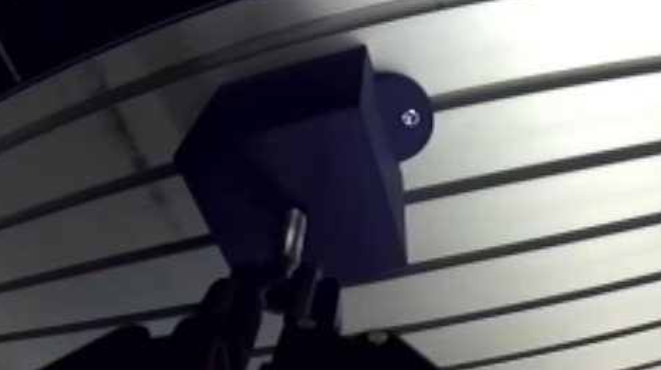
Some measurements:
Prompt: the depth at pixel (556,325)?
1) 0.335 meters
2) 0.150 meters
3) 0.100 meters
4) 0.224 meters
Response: 1) 0.335 meters

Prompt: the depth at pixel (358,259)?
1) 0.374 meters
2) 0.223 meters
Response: 2) 0.223 meters

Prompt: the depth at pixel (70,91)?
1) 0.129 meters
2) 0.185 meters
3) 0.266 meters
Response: 3) 0.266 meters

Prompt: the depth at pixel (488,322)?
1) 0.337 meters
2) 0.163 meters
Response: 1) 0.337 meters

